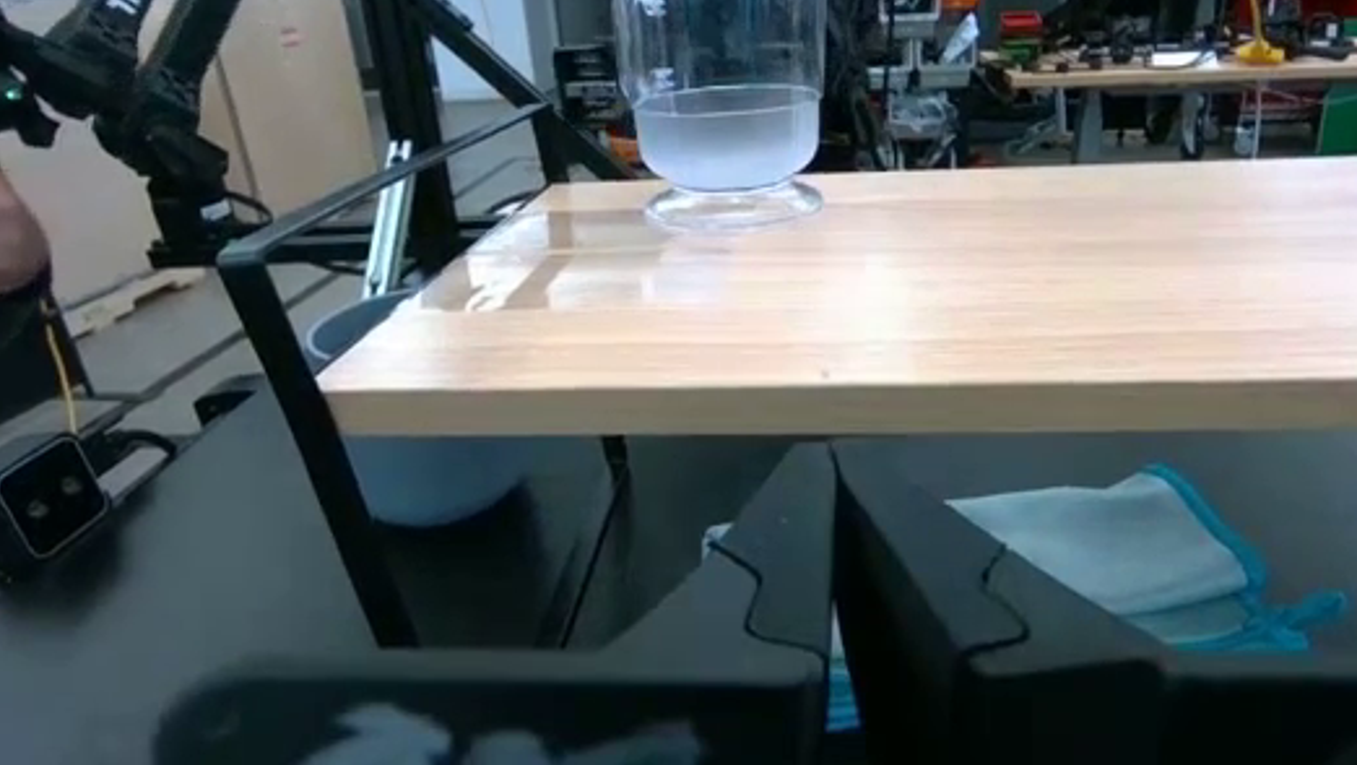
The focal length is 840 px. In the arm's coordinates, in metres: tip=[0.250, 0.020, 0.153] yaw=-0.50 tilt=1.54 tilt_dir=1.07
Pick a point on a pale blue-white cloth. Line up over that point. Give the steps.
Pale blue-white cloth: at (1132, 539)
Going straight down, the gripper lands at: (826, 634)
Error right in the picture: about 0.138 m
Error up in the picture: about 0.184 m
Picture right, in the arm's axes = (cos(yaw), sin(yaw)) = (cos(-0.50), sin(-0.50)) = (0.878, -0.479)
Picture up, in the arm's axes = (-sin(yaw), cos(yaw)) = (0.479, 0.878)
Move = error right * picture right + error up * picture up = 0.138 * (0.878, -0.479) + 0.184 * (0.479, 0.878) = (0.209, 0.095) m
Target = tip + move = (0.250, 0.020) + (0.209, 0.095) = (0.459, 0.115) m
Length of the move = sqrt(0.209^2 + 0.095^2) = 0.230 m
Already lined up (within 0.02 m)? 0.230 >= 0.02, so no
